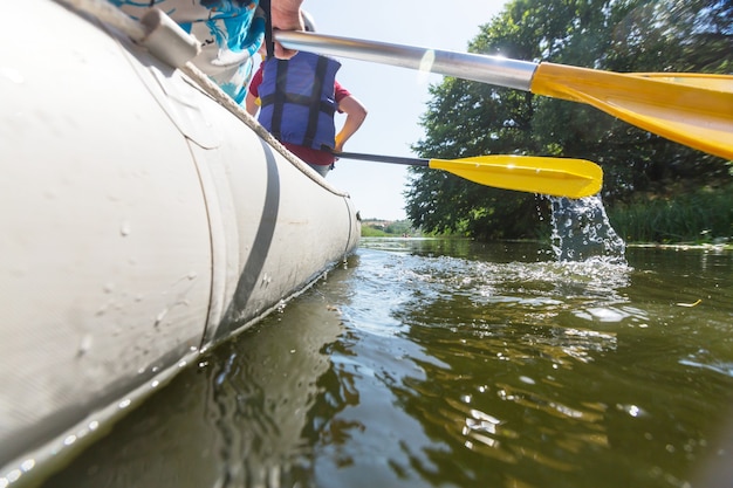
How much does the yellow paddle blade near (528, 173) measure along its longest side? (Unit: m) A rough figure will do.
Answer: 0.5 meters
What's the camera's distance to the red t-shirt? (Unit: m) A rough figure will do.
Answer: 1.5 meters
